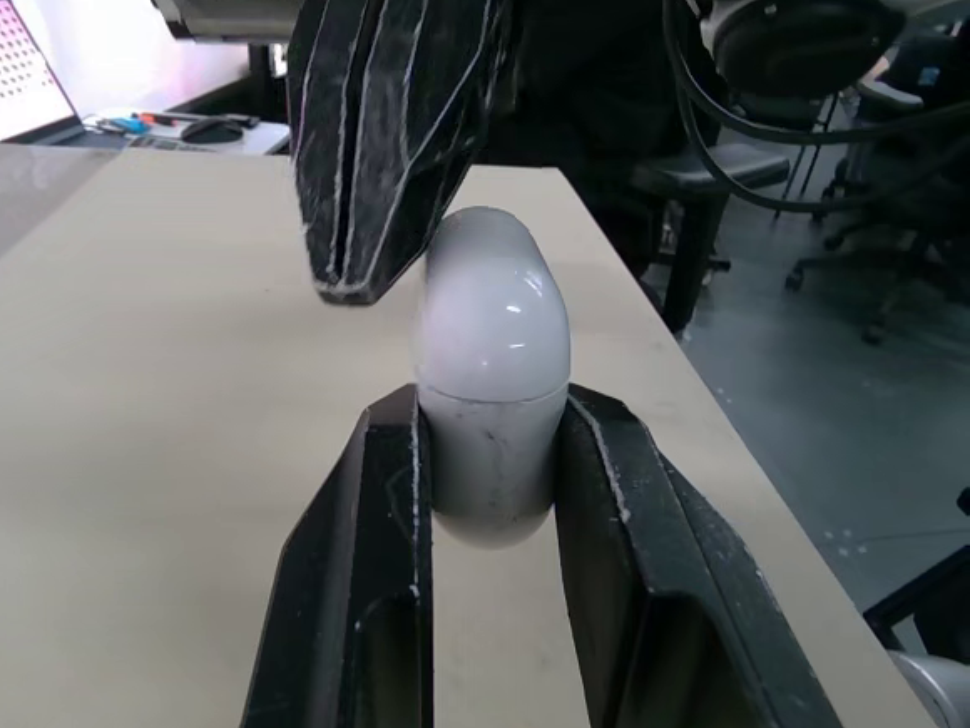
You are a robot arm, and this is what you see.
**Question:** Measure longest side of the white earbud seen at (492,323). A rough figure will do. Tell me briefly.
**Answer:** About 2 inches, I think.

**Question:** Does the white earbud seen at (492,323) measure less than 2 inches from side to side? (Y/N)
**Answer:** Y

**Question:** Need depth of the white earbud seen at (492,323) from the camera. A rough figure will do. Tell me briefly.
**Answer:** Looks like 3 inches.

